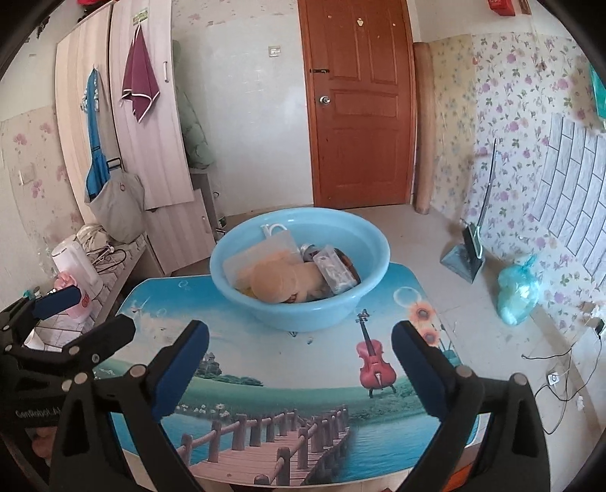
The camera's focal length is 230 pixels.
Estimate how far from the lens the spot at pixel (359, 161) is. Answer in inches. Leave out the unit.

63.0

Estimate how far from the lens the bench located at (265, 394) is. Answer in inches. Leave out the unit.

9.1

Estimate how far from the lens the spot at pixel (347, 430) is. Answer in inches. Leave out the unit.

7.4

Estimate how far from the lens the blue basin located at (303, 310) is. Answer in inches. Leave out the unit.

8.6

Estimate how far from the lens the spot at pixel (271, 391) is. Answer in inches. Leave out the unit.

9.2

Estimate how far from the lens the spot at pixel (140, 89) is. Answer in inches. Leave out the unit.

21.2

